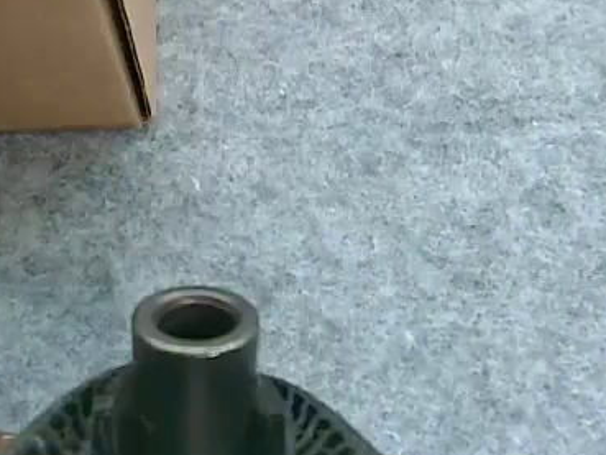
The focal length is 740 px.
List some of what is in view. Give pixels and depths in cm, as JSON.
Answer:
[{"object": "black cylindrical sleeve", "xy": [192, 357], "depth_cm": 10.3}]

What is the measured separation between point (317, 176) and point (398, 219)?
0.92 inches

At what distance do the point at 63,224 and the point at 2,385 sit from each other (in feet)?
0.14

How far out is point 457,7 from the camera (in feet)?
0.69

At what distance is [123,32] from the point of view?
0.511ft

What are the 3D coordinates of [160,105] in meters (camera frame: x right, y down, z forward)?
(-0.038, -0.032, 0.197)

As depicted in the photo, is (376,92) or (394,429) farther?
(376,92)

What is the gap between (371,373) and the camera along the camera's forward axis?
17.2 centimetres

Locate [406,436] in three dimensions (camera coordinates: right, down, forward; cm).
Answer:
(2.3, 4.7, 16.7)

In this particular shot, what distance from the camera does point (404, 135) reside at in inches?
7.70

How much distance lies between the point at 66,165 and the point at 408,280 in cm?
9.2

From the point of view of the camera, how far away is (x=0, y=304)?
0.18 metres

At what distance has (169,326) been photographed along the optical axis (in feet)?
0.37

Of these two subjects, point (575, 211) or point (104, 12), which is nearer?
point (104, 12)

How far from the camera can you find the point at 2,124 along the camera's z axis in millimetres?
180

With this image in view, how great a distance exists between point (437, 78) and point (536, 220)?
47mm

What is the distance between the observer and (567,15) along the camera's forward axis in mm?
206
